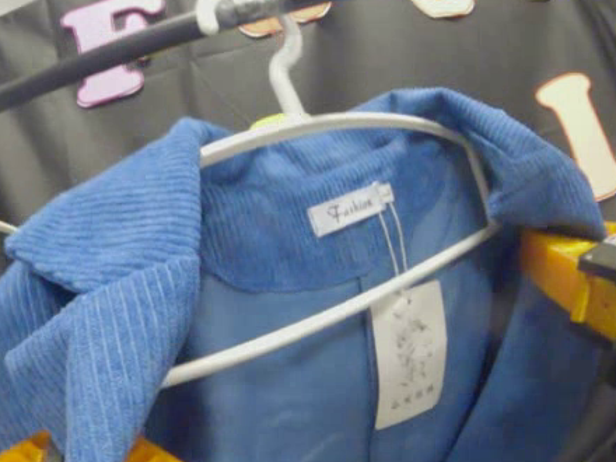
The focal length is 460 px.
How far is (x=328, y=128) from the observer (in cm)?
22.8

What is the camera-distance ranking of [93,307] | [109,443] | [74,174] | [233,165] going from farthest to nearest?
[74,174] > [233,165] > [93,307] > [109,443]

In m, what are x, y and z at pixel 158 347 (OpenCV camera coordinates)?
(-0.041, 0.039, 0.122)

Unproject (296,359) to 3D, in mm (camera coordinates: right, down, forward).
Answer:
(-1, 79, 246)

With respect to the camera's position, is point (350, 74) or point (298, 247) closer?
point (298, 247)

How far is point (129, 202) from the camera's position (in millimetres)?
145

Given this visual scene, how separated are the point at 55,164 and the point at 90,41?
0.393 metres

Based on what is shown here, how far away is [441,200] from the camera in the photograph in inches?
11.25

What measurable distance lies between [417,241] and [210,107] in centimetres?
77.5

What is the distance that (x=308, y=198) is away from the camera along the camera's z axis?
9.76 inches

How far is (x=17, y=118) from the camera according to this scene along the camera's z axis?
3.008ft

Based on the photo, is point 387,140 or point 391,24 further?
point 391,24

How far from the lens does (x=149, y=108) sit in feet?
3.062

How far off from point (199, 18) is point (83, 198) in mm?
130

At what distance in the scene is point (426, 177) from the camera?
0.283m

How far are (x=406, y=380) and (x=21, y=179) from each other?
1000 mm

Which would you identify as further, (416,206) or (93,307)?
(416,206)

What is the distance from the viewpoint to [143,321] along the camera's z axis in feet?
0.402

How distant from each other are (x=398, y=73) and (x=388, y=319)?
809 mm

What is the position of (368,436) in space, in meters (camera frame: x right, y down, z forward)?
(0.053, 0.136, 0.252)

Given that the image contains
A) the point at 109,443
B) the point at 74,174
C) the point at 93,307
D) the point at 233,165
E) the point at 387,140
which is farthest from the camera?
the point at 74,174

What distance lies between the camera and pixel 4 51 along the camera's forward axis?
958 millimetres

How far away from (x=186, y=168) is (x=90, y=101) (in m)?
0.952
